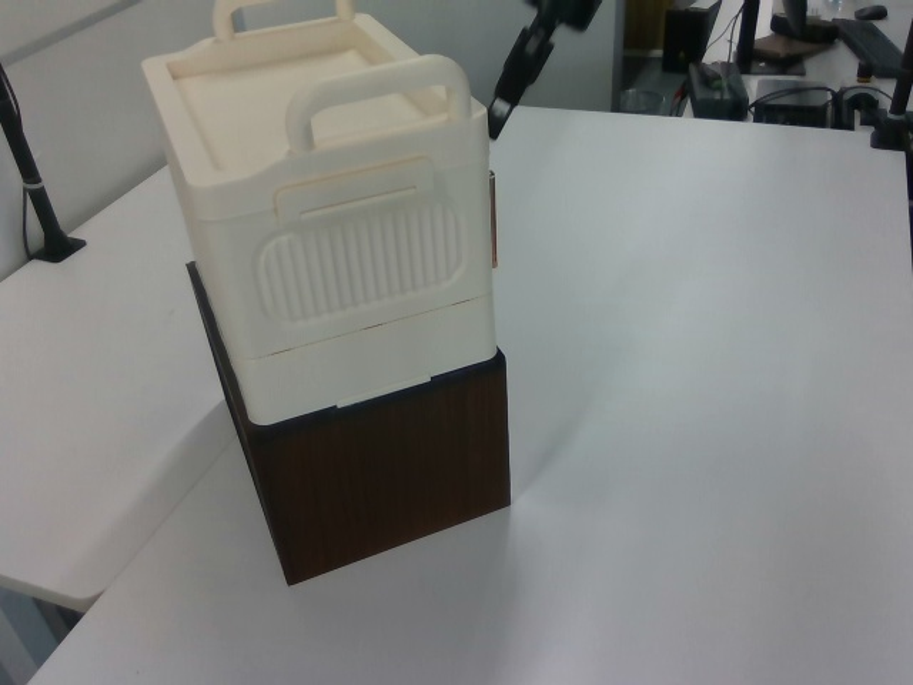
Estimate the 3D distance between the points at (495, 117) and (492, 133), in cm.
1.7
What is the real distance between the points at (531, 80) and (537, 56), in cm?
5.0
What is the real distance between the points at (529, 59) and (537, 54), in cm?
0.8
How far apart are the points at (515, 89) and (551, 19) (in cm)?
7.1
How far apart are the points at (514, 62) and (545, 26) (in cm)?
4.5
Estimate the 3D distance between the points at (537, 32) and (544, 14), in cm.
1.7
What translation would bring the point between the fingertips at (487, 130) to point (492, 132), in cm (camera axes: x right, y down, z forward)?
0.6, 0.3, -0.7
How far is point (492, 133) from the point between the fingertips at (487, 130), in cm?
1.0
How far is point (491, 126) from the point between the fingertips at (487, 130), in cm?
1.5
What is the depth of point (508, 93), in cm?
85.0
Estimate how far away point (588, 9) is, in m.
0.824
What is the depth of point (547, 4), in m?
0.813
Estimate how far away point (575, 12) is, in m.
0.818
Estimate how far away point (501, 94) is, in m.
0.861
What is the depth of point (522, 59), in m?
0.811
